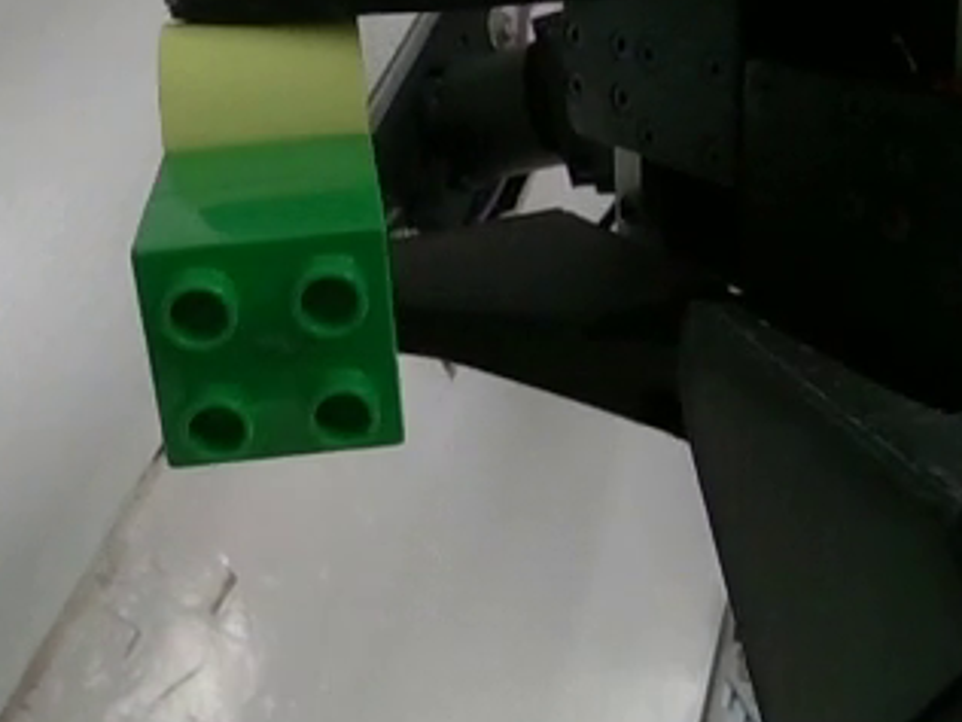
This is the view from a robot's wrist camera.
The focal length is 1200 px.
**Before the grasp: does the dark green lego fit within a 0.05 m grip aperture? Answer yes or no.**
Yes.

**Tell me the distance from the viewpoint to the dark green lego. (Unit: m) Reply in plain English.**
Approximately 0.145 m.

